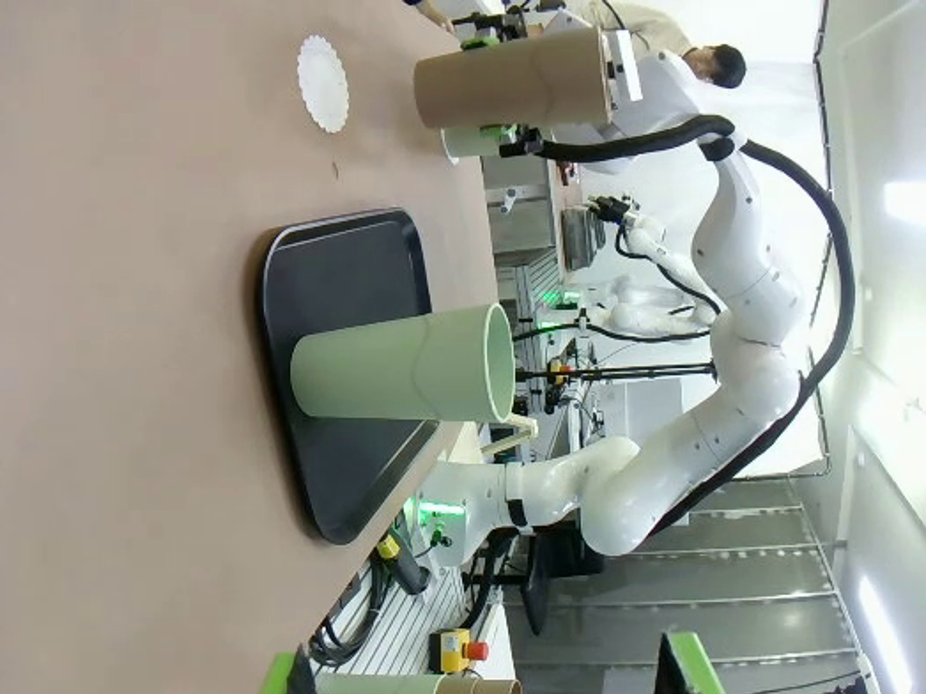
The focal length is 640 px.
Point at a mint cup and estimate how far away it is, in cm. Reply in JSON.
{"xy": [443, 367], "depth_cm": 41.7}
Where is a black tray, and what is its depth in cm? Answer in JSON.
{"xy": [337, 273], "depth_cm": 55.7}
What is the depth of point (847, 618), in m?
3.661
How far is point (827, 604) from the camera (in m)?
3.796
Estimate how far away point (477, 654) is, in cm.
107.7
